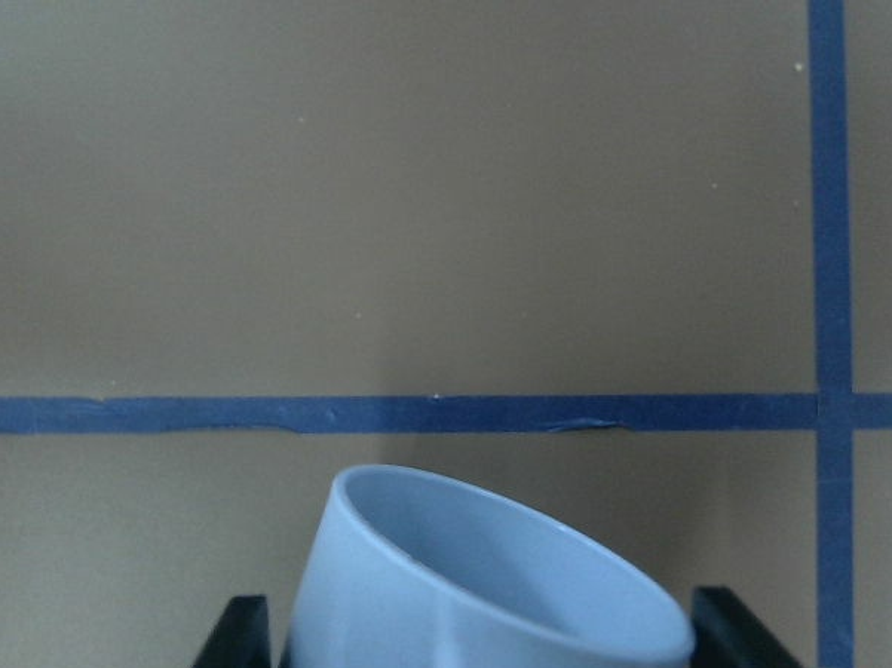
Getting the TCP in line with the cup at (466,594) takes 0.4 cm to the left and 2.0 cm up.
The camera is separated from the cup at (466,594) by 12.1 cm.
